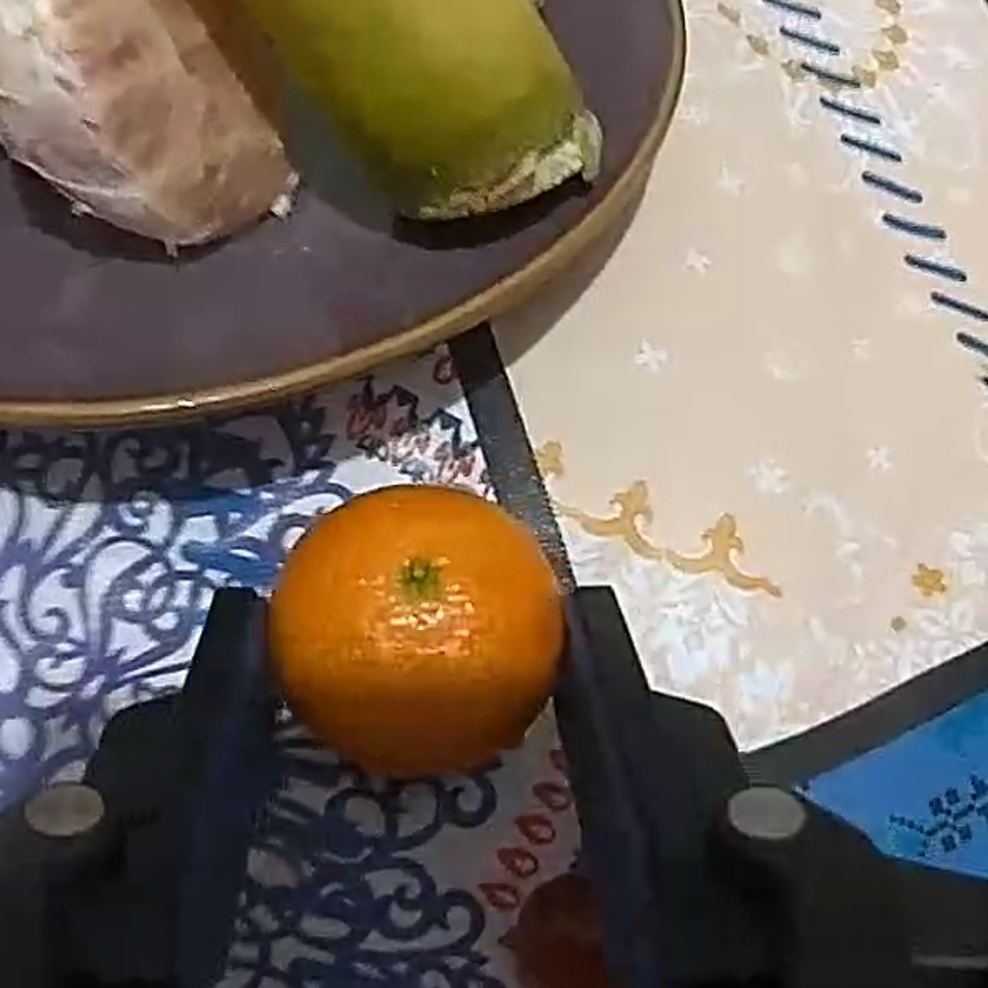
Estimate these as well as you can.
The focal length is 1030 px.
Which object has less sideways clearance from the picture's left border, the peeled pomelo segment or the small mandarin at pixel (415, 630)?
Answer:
the peeled pomelo segment
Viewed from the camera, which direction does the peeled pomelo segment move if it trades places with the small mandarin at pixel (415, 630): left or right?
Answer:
right
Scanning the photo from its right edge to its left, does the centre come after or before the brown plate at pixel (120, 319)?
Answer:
before
